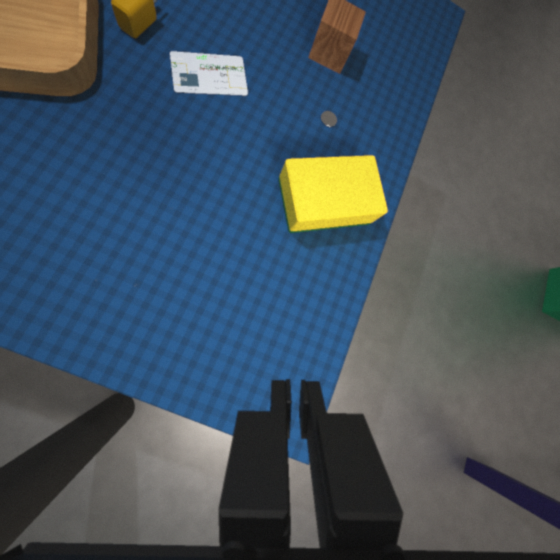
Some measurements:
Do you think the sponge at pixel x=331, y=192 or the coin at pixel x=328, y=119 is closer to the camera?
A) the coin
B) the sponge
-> B
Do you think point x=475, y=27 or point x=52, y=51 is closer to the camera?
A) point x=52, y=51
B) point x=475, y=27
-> A
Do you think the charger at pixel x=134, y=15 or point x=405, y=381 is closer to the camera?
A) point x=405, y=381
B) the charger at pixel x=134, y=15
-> B
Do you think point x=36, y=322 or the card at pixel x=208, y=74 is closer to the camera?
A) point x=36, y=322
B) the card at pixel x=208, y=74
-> A
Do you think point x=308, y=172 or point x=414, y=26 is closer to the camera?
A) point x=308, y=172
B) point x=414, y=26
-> A
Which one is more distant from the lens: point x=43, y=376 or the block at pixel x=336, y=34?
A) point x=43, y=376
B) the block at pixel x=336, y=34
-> A
